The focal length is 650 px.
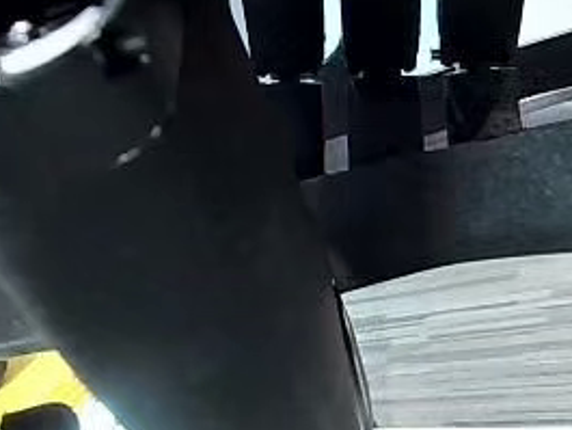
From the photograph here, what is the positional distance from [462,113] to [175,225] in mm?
68

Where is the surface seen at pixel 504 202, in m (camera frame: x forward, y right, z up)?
(0.098, 0.033, 0.002)

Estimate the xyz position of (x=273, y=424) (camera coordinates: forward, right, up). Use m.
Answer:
(0.087, -0.002, -0.027)

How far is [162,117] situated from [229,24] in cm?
1.5

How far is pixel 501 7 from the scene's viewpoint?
0.108 m

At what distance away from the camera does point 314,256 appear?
0.085 m

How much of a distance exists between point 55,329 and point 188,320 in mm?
15

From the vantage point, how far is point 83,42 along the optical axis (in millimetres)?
56

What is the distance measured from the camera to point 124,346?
7.6 centimetres

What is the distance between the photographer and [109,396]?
0.083m

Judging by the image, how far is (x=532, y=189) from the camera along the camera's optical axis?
9.6 centimetres

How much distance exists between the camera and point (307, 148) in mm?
120

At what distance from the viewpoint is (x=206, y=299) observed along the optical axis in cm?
7.4

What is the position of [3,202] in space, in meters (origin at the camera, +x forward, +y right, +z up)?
(0.064, -0.027, 0.001)

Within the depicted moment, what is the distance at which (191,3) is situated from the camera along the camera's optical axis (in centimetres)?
6.3

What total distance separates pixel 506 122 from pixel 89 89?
8.0 cm
